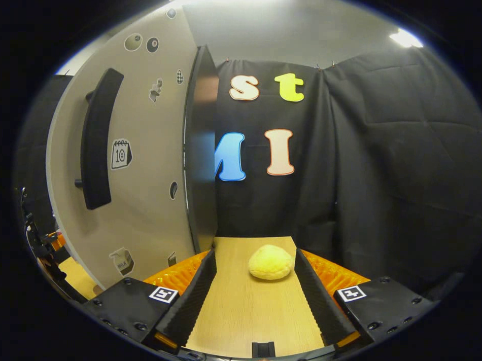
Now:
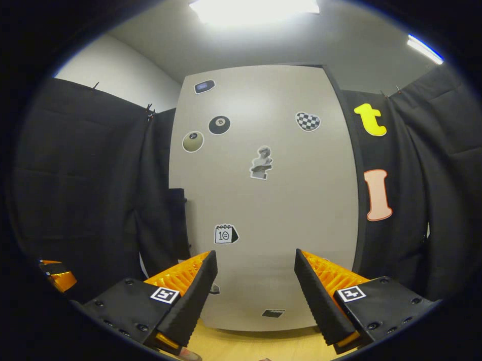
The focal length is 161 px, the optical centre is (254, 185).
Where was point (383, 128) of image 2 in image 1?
[301, 95]
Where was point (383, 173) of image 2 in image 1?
[289, 133]
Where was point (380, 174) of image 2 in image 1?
[285, 134]
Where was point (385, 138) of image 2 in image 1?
[300, 104]
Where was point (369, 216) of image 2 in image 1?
[269, 170]
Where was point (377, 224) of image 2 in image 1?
[281, 181]
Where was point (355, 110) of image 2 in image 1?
[275, 78]
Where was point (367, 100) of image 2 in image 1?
[295, 70]
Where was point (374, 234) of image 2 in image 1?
[275, 190]
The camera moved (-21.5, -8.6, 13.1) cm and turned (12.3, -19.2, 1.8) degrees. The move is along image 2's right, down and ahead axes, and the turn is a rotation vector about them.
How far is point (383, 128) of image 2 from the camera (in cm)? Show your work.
Same point in image 1: (301, 95)
Lens distortion: too large to triangulate
Depth: about 67.2 cm
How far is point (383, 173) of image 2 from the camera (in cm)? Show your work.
Same point in image 1: (289, 133)
Lens distortion: too large to triangulate
Depth: about 64.5 cm
